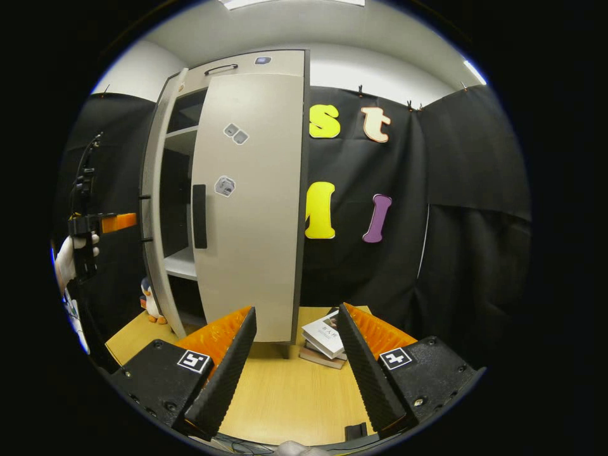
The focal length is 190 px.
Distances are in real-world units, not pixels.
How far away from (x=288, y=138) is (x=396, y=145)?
0.882 metres

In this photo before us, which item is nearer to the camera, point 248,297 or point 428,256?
point 248,297

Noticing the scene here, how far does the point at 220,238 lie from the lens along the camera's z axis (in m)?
0.409

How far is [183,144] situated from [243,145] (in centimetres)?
26.8

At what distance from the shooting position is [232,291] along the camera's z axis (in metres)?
0.427

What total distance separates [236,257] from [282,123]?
37.0 centimetres

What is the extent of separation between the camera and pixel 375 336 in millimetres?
92

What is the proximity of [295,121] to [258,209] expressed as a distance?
250mm

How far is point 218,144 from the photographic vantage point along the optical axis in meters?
0.367

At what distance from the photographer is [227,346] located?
0.080 metres

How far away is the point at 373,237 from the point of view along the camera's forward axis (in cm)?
100.6

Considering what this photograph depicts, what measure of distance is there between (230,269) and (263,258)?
3.45 inches

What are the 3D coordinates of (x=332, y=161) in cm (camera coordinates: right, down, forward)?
(15.0, -39.6, 93.4)

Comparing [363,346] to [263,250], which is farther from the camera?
[263,250]

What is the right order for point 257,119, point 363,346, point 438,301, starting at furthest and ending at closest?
1. point 438,301
2. point 257,119
3. point 363,346

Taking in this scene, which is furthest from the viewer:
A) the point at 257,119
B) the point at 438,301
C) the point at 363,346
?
the point at 438,301

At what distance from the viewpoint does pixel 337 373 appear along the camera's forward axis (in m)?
0.402

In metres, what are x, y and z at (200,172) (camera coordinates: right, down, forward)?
(-0.228, -0.148, 0.367)

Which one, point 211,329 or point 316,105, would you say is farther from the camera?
point 316,105

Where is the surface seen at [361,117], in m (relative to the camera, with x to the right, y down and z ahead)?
(0.358, -0.758, 0.902)

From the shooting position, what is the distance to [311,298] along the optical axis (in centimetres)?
103.0

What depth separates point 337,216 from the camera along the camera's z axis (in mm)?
974

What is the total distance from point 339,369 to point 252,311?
0.534 meters
